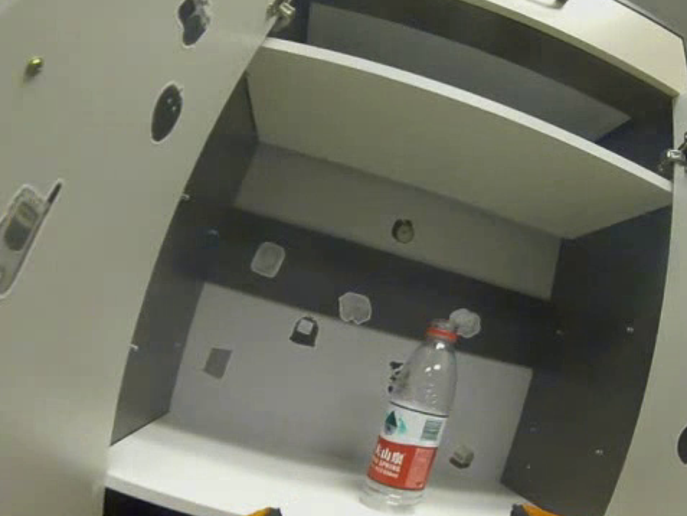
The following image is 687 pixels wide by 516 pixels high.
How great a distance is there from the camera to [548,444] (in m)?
0.51

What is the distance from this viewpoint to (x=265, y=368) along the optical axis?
58.8 cm

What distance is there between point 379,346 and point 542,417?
25.2cm

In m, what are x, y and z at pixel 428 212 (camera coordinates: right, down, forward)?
(0.119, -0.074, 0.642)

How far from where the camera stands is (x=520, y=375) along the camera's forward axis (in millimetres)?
617

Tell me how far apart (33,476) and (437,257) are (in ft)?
1.85

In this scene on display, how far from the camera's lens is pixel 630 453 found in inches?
13.51

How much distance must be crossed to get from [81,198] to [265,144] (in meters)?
0.45

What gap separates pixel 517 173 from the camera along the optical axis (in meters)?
0.52

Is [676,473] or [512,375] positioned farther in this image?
[512,375]

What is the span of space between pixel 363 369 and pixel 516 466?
276 millimetres

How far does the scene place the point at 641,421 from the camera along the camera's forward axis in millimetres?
348

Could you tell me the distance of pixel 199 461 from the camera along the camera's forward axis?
0.41 meters

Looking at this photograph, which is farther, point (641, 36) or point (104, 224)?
point (641, 36)

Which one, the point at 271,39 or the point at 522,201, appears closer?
the point at 271,39

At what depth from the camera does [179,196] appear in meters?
0.35

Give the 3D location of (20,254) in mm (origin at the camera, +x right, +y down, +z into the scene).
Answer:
(-143, -5, 167)

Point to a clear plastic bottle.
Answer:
(412, 417)
